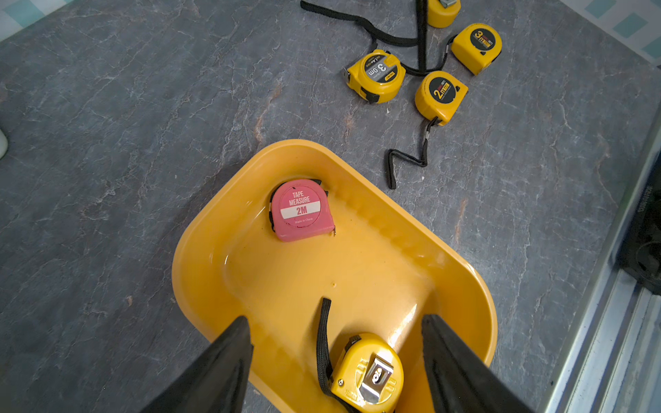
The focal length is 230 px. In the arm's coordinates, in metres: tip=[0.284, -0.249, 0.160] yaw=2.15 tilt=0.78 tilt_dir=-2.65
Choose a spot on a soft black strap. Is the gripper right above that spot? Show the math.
Soft black strap: at (323, 340)
Spot straight below the gripper: (321, 299)
Gap right in the image ≈ 0.002 m
Gap up in the image ≈ -0.031 m
Image right, in the arm's axes = (cos(yaw), sin(yaw)) = (cos(2.15), sin(2.15)) = (-0.547, 0.837)
Image up, in the arm's axes = (-sin(yaw), cos(yaw)) = (-0.837, -0.547)
Move = gap right × image right + gap up × image up = 0.002 × (-0.547, 0.837) + (-0.031) × (-0.837, -0.547) = (0.025, 0.019) m
Goal = tip + move = (0.284, -0.249) + (0.025, 0.019) = (0.309, -0.230) m
Distance to move = √(0.025² + 0.019²) = 0.031 m
Lined up (within 0.02 m)? 0.031 ≥ 0.02, so no
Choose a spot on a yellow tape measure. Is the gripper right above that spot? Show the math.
Yellow tape measure: at (368, 372)
Spot straight below the gripper: (321, 299)
Gap right in the image ≈ 0.040 m
Gap up in the image ≈ -0.054 m
Image right, in the arm's axes = (cos(yaw), sin(yaw)) = (cos(2.15), sin(2.15)) = (-0.547, 0.837)
Image up, in the arm's axes = (-sin(yaw), cos(yaw)) = (-0.837, -0.547)
Move = gap right × image right + gap up × image up = 0.040 × (-0.547, 0.837) + (-0.054) × (-0.837, -0.547) = (0.023, 0.063) m
Goal = tip + move = (0.284, -0.249) + (0.023, 0.063) = (0.307, -0.186) m
Distance to move = √(0.023² + 0.063²) = 0.067 m
Lined up (within 0.02 m)? 0.067 ≥ 0.02, so no
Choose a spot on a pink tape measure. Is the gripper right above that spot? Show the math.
Pink tape measure: at (302, 211)
Spot straight below the gripper: (321, 299)
Gap right in the image ≈ -0.022 m
Gap up in the image ≈ 0.080 m
Image right, in the arm's axes = (cos(yaw), sin(yaw)) = (cos(2.15), sin(2.15)) = (-0.547, 0.837)
Image up, in the arm's axes = (-sin(yaw), cos(yaw)) = (-0.837, -0.547)
Move = gap right × image right + gap up × image up = -0.022 × (-0.547, 0.837) + 0.080 × (-0.837, -0.547) = (-0.055, -0.062) m
Goal = tip + move = (0.284, -0.249) + (-0.055, -0.062) = (0.229, -0.311) m
Distance to move = √((-0.055)² + (-0.062)²) = 0.083 m
Lined up (within 0.02 m)? 0.083 ≥ 0.02, so no
